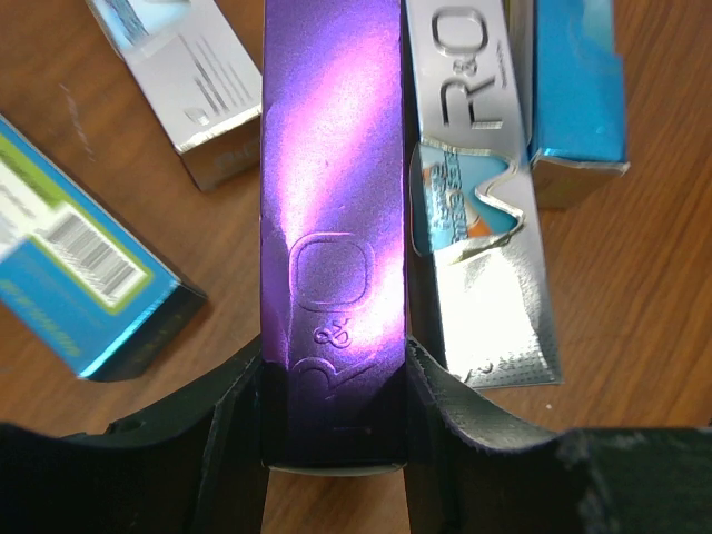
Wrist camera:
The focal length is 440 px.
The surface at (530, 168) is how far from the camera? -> The depth of the surface at (530, 168) is 18.4 cm.
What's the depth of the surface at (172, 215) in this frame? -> The surface at (172, 215) sits 20.6 cm from the camera.
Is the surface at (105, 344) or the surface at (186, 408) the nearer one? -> In the comparison between the surface at (105, 344) and the surface at (186, 408), the closer to the camera is the surface at (186, 408).
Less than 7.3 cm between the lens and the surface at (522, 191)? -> no
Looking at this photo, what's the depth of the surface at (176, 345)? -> The camera is separated from the surface at (176, 345) by 19.3 cm.
